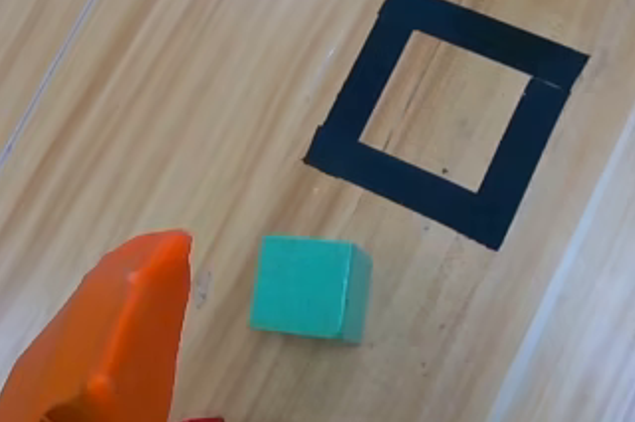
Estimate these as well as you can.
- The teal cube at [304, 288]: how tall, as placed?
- I'd say 0.041 meters.
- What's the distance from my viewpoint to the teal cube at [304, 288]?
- It's about 0.321 meters away.
